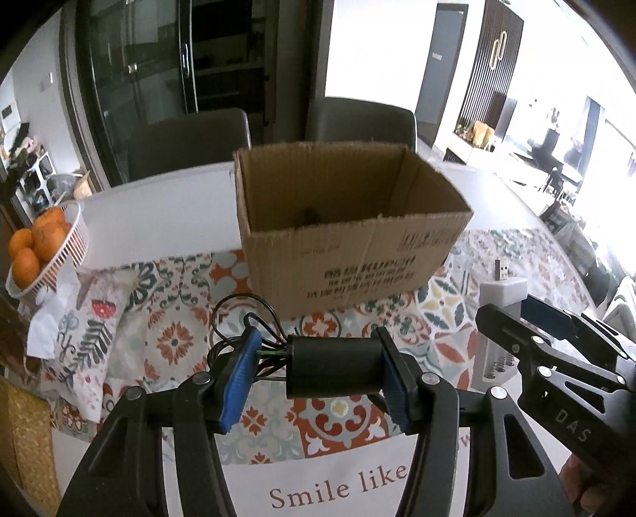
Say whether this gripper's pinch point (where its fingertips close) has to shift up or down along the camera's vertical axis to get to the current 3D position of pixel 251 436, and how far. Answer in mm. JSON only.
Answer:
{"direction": "down", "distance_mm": 139}

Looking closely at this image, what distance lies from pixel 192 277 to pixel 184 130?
17.31 inches

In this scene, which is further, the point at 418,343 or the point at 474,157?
the point at 474,157

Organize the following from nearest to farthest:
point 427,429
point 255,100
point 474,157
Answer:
point 427,429 → point 474,157 → point 255,100

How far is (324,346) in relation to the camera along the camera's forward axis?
0.309 feet

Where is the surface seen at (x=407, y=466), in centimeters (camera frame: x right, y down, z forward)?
(10.1, 21.5, 18.9)

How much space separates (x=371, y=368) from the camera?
92 mm

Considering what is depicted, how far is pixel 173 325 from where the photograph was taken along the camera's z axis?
0.897 ft

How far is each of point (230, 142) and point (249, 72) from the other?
260.9 centimetres

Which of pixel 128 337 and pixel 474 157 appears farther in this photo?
pixel 474 157

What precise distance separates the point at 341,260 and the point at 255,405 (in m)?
0.177

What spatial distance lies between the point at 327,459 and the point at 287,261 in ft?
0.673

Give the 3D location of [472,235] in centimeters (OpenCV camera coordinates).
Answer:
(32.7, -7.3, 43.0)

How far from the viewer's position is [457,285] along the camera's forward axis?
34.6 cm

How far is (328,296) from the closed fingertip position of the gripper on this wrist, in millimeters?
139

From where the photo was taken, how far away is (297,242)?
0.183m

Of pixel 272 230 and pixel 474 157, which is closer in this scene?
pixel 272 230

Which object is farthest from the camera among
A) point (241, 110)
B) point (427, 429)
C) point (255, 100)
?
point (255, 100)

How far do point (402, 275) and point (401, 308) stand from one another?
0.063 m

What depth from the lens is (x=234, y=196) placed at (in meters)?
0.442

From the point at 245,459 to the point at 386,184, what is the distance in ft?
1.319

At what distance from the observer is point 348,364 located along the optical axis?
0.297ft

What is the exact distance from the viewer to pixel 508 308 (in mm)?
125

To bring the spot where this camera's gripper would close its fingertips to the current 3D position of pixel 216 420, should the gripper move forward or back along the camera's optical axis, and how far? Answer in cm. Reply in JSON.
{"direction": "back", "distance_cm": 7.3}

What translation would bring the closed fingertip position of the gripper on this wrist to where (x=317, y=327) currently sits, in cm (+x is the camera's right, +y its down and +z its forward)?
(0.3, 3.4, 16.1)

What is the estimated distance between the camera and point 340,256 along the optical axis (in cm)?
21.2

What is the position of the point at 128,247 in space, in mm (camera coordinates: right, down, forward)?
(-338, -41, 347)
